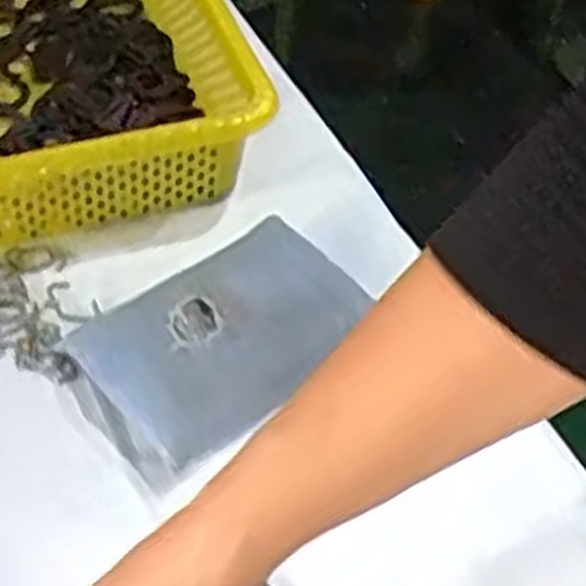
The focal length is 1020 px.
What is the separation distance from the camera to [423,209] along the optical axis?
1863 mm

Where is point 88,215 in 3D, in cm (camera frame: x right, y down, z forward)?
(-13.4, -5.1, 65.6)

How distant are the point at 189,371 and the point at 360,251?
0.170 meters

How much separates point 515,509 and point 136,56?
453 millimetres

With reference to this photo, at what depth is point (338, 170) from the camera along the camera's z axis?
0.698 meters

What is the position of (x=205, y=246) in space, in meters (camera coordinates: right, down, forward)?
(-0.058, -0.031, 0.666)

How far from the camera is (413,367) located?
1.148 ft

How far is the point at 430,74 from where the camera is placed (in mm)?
1760

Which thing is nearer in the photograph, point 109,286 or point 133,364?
point 133,364

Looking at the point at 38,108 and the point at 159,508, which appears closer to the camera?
the point at 159,508

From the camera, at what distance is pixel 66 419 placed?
57.9 cm

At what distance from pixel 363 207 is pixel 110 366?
216 millimetres

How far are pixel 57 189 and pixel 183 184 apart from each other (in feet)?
0.275

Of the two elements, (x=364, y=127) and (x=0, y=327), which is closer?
(x=0, y=327)

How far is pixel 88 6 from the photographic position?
82.5 centimetres

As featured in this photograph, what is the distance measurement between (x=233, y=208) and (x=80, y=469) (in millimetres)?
216

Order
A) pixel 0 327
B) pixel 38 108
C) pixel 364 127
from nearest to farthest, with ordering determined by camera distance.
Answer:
pixel 0 327
pixel 38 108
pixel 364 127

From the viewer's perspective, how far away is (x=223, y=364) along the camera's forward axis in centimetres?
56.9

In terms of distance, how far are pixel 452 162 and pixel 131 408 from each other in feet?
4.548

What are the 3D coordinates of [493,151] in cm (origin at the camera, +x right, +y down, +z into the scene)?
(35.7, -25.5, 184.8)

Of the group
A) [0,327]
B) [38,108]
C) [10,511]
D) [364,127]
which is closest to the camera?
[10,511]

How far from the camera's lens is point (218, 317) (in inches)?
23.02

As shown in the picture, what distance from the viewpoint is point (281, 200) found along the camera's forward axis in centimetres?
69.2
